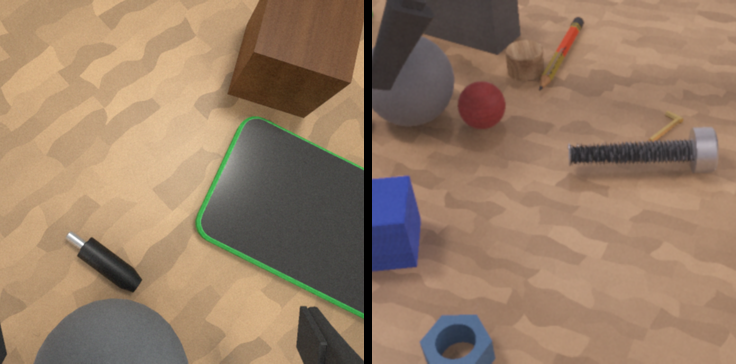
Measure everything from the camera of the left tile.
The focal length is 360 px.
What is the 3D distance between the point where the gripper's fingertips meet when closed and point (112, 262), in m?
0.061

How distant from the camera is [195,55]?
0.221 m

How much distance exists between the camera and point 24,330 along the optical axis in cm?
18.2

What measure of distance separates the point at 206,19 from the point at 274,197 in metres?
0.117

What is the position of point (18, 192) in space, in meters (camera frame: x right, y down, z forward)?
(-0.089, 0.006, 0.193)

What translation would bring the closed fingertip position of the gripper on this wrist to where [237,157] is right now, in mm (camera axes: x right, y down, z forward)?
(42, -66, 77)

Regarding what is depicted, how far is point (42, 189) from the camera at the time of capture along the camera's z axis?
0.640 feet

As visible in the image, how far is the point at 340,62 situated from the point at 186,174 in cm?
9.5

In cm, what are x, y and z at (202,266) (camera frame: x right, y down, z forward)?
(1.1, 4.6, 20.0)

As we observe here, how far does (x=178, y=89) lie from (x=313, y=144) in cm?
8.4

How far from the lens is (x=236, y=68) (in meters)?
0.215

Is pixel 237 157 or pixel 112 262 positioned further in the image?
pixel 237 157

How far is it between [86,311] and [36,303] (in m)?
0.053

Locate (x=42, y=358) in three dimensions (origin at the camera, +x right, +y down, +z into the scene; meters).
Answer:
(-0.053, 0.068, 0.137)

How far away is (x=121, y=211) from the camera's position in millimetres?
199

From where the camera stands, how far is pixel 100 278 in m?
0.191

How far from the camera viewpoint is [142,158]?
20.6 cm

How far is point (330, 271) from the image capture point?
201 mm

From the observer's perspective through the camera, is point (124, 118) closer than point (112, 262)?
No

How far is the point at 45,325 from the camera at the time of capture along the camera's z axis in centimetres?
18.4

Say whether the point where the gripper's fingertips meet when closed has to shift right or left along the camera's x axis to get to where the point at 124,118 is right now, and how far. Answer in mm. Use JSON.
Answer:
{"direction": "left", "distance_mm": 21}

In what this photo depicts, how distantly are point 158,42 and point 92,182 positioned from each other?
0.093 m

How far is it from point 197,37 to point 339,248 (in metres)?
0.148
